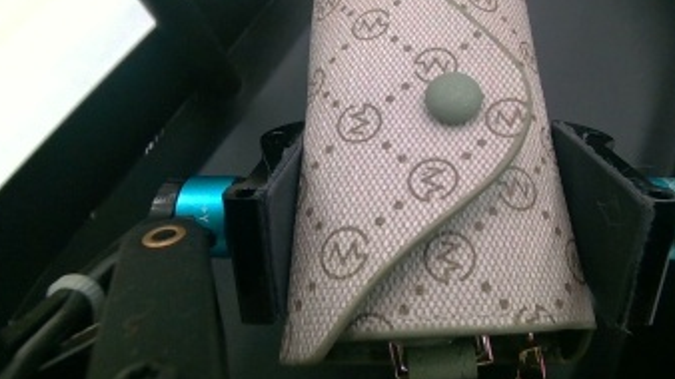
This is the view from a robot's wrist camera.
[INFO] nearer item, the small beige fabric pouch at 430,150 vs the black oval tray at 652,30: The small beige fabric pouch
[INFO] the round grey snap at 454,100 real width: 0.010 m
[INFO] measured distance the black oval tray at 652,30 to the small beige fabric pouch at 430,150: 0.120 m
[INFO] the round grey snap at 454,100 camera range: 0.078 m
